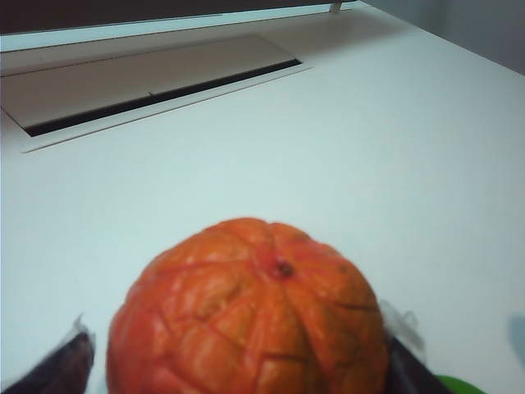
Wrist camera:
Query: Could you estimate how far the fruit seen at (x=252, y=308) is from the camera?
Result: 7.7cm
Query: Does the hand have to go higher or lower in its camera image to point at the fruit seen at (x=252, y=308)?
Result: up
Query: Lateral offset, tool tip to the fruit seen at (x=252, y=308)?
Result: right: 0.6cm
